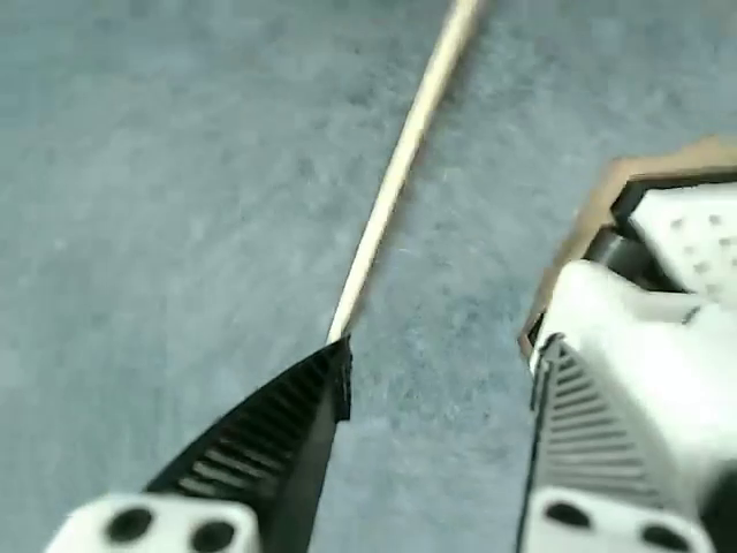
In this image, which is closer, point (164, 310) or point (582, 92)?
point (582, 92)

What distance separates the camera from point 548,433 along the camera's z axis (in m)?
0.094

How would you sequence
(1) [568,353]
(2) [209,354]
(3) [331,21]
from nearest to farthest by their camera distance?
(1) [568,353] < (3) [331,21] < (2) [209,354]

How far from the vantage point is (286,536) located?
0.286ft

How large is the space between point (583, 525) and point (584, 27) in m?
0.144

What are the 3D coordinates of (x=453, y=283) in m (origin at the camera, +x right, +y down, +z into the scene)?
(0.031, 0.003, 0.190)

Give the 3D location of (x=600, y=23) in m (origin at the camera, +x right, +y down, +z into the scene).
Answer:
(0.070, -0.076, 0.158)

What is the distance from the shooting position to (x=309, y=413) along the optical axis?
107 mm

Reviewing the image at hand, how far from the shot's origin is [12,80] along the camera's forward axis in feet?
0.566

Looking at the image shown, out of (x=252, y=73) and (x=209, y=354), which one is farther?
(x=209, y=354)

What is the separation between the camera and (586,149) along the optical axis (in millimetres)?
171

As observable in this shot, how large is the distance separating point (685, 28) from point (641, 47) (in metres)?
0.013

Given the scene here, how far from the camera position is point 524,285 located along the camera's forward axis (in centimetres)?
18.9

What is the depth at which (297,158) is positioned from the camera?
0.581 feet

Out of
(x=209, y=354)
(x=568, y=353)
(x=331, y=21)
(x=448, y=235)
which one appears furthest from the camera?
(x=209, y=354)

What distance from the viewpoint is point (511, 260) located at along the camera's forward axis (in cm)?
18.6

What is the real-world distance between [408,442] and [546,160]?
0.124m

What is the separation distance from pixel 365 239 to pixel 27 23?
0.130 m

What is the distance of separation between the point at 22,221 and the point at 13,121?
0.036m

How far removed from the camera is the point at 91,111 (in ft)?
0.574

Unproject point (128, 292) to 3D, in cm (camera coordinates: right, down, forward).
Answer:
(-9.0, 0.6, 19.7)

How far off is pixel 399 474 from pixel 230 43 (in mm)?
179

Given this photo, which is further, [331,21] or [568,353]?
[331,21]
